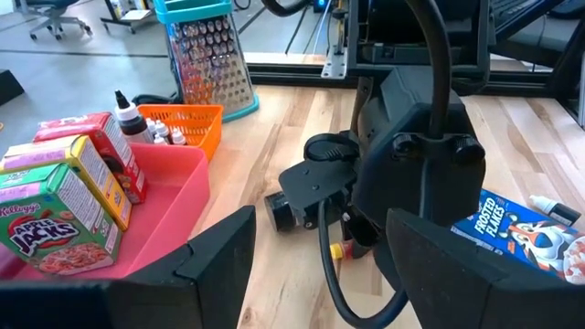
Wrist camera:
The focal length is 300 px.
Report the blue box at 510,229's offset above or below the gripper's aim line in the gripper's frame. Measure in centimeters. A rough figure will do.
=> down by 11cm
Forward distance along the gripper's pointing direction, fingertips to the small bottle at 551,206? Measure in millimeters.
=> 214mm
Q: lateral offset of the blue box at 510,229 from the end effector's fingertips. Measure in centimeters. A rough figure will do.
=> right by 21cm
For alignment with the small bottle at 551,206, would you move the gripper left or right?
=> right
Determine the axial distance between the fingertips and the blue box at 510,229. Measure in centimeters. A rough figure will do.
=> 16cm
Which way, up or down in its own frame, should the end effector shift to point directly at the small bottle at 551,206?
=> down
